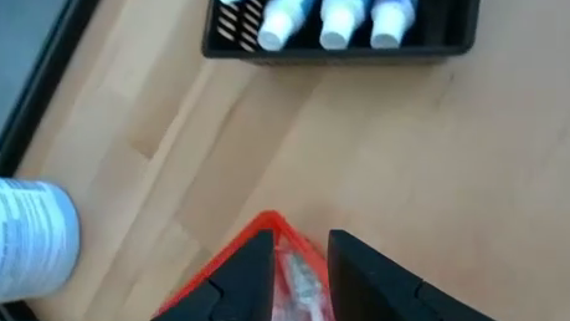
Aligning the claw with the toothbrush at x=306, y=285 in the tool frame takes one centimetre to the right and seven centimetres down.
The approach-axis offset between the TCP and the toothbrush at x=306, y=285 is nine centimetres.
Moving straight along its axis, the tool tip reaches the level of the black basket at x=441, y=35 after sixteen centimetres.
